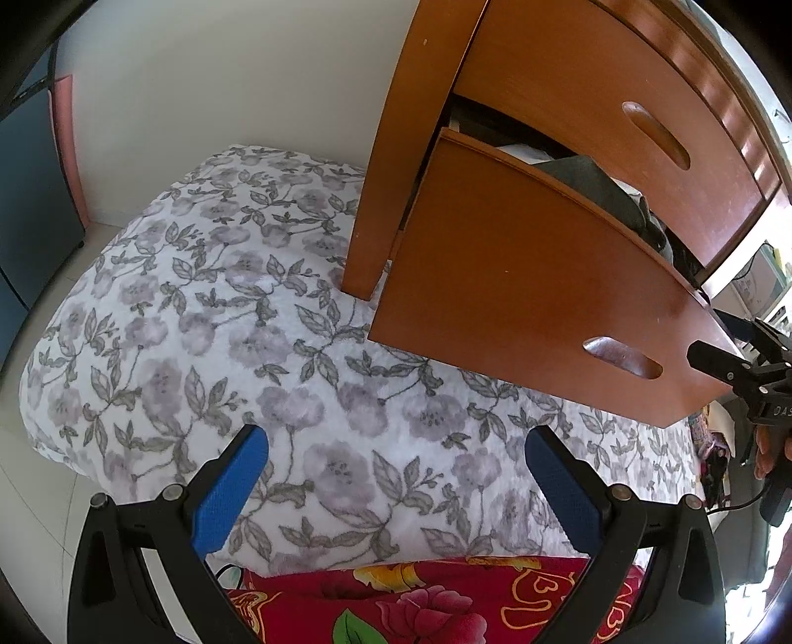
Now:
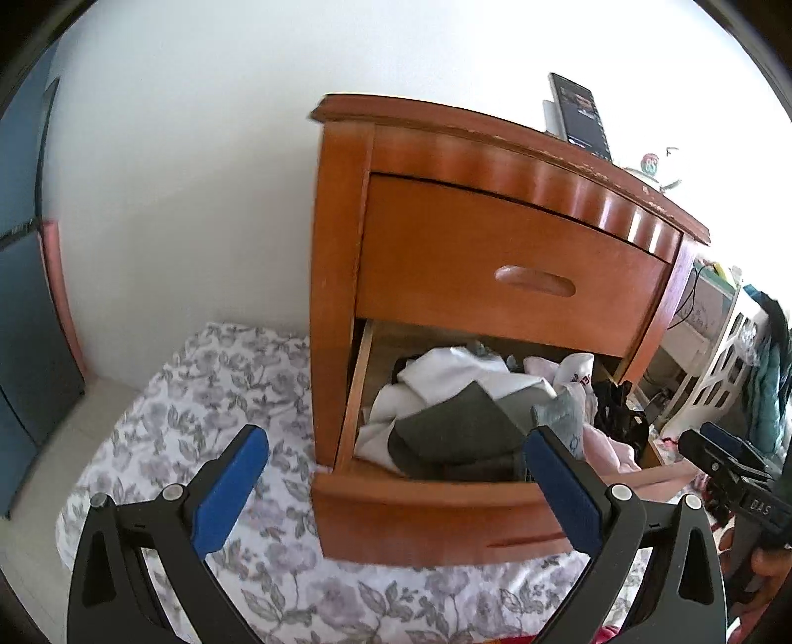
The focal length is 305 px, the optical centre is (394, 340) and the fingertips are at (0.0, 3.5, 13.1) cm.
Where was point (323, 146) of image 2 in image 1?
out of view
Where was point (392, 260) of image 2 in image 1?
[516, 43]
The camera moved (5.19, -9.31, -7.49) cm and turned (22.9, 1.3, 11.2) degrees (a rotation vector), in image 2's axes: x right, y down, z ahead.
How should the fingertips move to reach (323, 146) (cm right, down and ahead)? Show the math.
Match in image 1: out of view, so can't triangulate
Depth ~ 22.2 cm
Right of the camera ~ -6.2 cm
Down from the camera ~ -16.9 cm
From the fingertips = (right, down, depth) - fingertips = (-6.2, -16.9, 22.2) - (0.0, 3.5, 13.1) = (-6.2, -20.4, 9.1) cm
Would closing now pinch that exact spot? no
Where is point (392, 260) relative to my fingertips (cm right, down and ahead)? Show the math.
Match in image 1: (516, 43)
Lens distortion: too large to triangulate
Depth ~ 28.9 cm
Right of the camera ~ -0.3 cm
Down from the camera ~ -7.7 cm
From the fingertips = (right, down, depth) - fingertips = (-0.3, -7.7, 28.9) - (0.0, 3.5, 13.1) = (-0.3, -11.2, 15.8) cm
Would closing now pinch that exact spot? no
